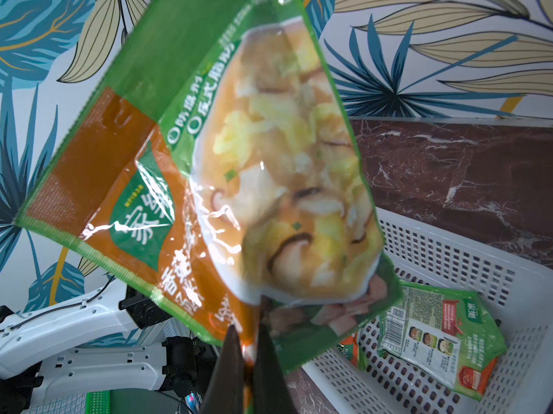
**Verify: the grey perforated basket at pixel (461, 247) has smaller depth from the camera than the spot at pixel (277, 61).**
No

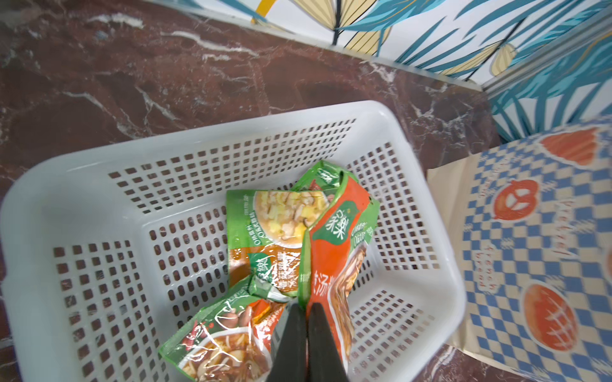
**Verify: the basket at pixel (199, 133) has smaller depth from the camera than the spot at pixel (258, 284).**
Yes

